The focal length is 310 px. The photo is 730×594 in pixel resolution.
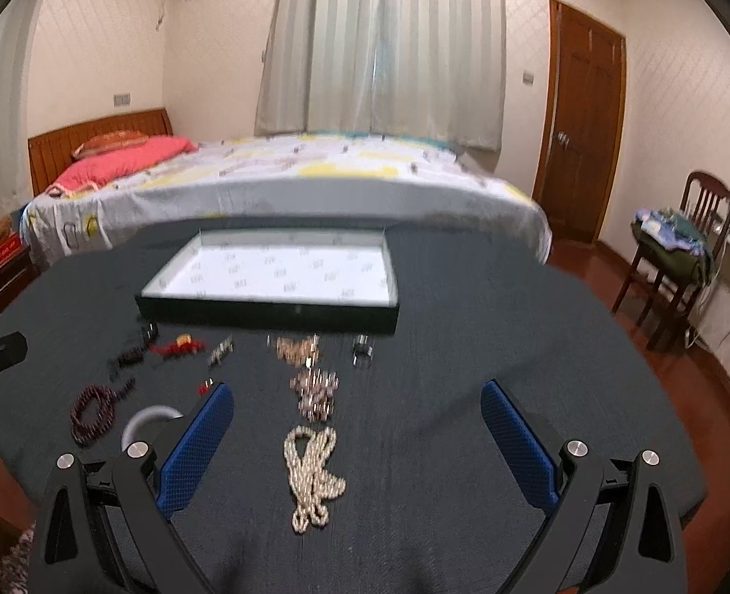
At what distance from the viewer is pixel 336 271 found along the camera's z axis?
43.5 centimetres

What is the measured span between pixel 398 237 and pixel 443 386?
14.42 inches

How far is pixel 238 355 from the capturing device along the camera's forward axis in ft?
0.94

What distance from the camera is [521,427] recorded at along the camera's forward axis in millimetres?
77

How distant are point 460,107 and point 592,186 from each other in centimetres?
129.8

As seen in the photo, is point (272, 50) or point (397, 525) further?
point (272, 50)

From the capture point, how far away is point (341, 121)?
5.800ft

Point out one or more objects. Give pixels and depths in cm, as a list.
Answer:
- tray (273, 311): 31.7 cm

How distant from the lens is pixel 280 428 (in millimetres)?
224

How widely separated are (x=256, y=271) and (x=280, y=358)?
18.5cm

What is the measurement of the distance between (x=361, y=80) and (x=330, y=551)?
6.914ft

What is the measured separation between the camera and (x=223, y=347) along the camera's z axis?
0.28 metres

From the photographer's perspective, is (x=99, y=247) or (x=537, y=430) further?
(x=99, y=247)

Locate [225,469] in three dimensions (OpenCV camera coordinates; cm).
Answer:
(-10.4, 13.0, 18.6)

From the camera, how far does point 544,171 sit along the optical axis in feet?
6.12

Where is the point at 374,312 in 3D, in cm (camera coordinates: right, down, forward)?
(1.1, 1.6, 32.2)

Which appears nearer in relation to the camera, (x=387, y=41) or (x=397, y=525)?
(x=397, y=525)

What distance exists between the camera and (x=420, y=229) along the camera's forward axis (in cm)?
62.8
